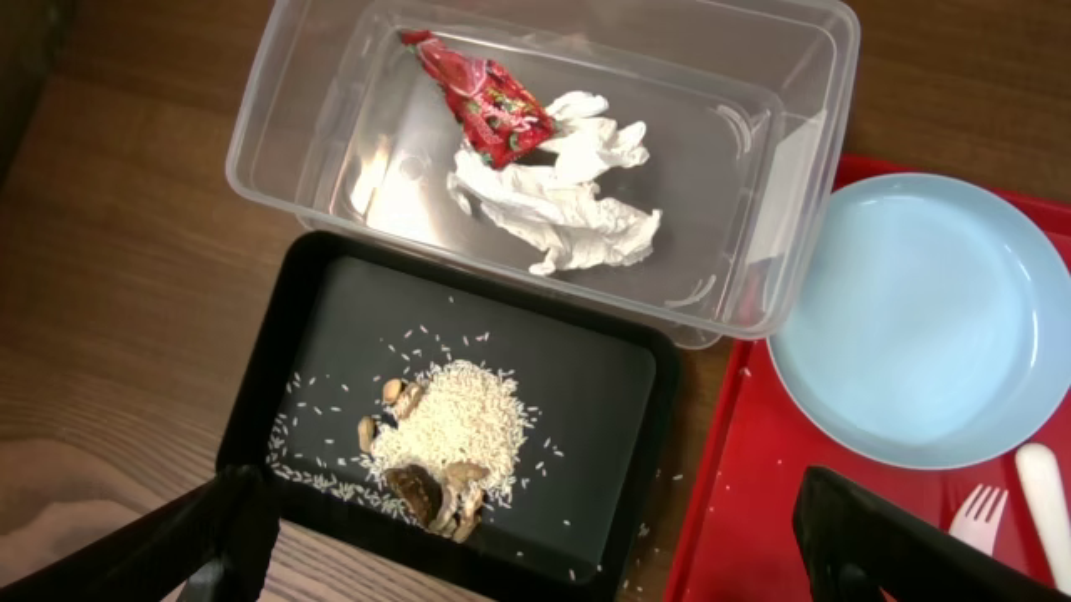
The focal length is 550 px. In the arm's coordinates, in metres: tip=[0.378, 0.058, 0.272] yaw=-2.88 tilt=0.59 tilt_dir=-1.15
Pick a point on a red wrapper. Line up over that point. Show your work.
Red wrapper: at (507, 124)
Going straight down, the gripper lands at: (578, 405)
Offset right in the picture ≈ -0.046 m
Offset up in the picture ≈ 0.185 m
Picture right, in the arm's axes = (cos(yaw), sin(yaw)) = (cos(-2.88), sin(-2.88)) = (-0.966, -0.259)
Picture up, in the arm's axes = (-sin(yaw), cos(yaw)) = (0.259, -0.966)
Move = offset right * picture right + offset up * picture up = -0.046 * (-0.966, -0.259) + 0.185 * (0.259, -0.966) = (0.092, -0.167) m
Target = tip + move = (0.378, 0.058) + (0.092, -0.167) = (0.470, -0.109) m
Distance to move = sqrt(0.092^2 + (-0.167)^2) = 0.191 m
Lined up already (within 0.02 m)? 0.191 >= 0.02, so no
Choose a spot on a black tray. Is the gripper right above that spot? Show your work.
Black tray: at (358, 293)
Going straight down, the gripper lands at: (578, 405)
Offset right in the picture ≈ -0.158 m
Offset up in the picture ≈ 0.078 m
Picture right, in the arm's axes = (cos(yaw), sin(yaw)) = (cos(-2.88), sin(-2.88)) = (-0.966, -0.259)
Picture up, in the arm's axes = (-sin(yaw), cos(yaw)) = (0.259, -0.966)
Move = offset right * picture right + offset up * picture up = -0.158 * (-0.966, -0.259) + 0.078 * (0.259, -0.966) = (0.173, -0.034) m
Target = tip + move = (0.378, 0.058) + (0.173, -0.034) = (0.551, 0.024) m
Distance to move = sqrt(0.173^2 + (-0.034)^2) = 0.176 m
Lined up (within 0.02 m)? 0.176 >= 0.02, so no
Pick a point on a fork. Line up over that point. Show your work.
Fork: at (976, 524)
Going straight down, the gripper lands at: (578, 405)
Offset right in the picture ≈ 0.246 m
Offset up in the picture ≈ -0.071 m
Picture right, in the arm's axes = (cos(yaw), sin(yaw)) = (cos(-2.88), sin(-2.88)) = (-0.966, -0.259)
Picture up, in the arm's axes = (-sin(yaw), cos(yaw)) = (0.259, -0.966)
Move = offset right * picture right + offset up * picture up = 0.246 * (-0.966, -0.259) + (-0.071) * (0.259, -0.966) = (-0.256, 0.005) m
Target = tip + move = (0.378, 0.058) + (-0.256, 0.005) = (0.122, 0.063) m
Distance to move = sqrt((-0.256)^2 + 0.005^2) = 0.256 m
Lined up already (within 0.02 m)? 0.256 >= 0.02, so no
